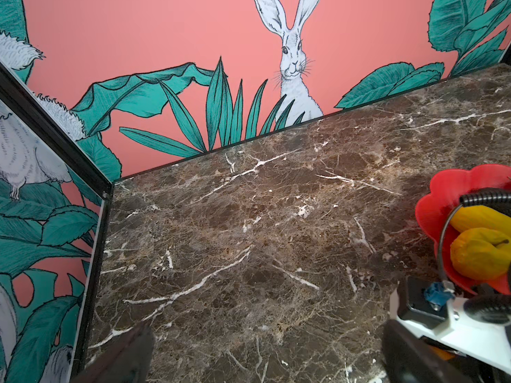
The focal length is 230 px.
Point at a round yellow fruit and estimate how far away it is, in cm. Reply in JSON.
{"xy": [483, 250], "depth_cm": 30.3}
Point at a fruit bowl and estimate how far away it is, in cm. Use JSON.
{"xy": [453, 183], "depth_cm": 41.7}
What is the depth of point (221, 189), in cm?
52.5
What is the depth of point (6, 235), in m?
0.351
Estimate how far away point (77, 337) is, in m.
0.419
